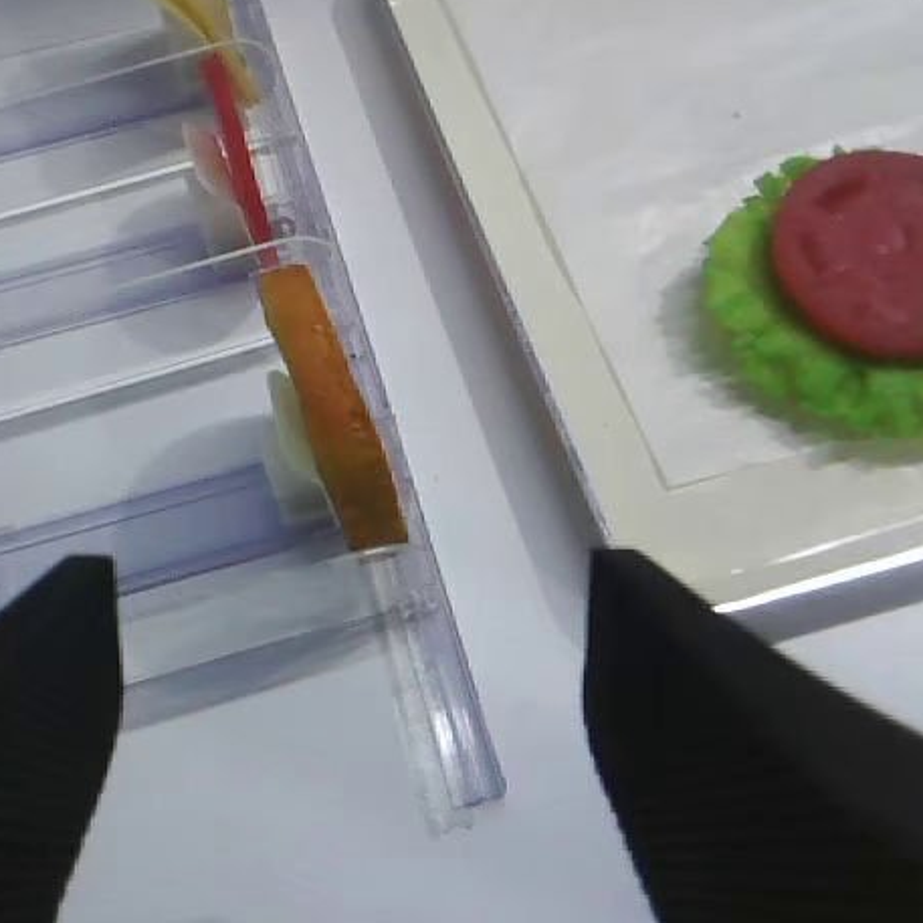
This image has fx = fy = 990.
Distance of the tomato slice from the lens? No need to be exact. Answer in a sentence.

In this image, the depth of the tomato slice is roughly 35 centimeters.

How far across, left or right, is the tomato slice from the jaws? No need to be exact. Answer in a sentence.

Seen from the wrist camera, the tomato slice is offset from the fingertips by 19 centimeters right.

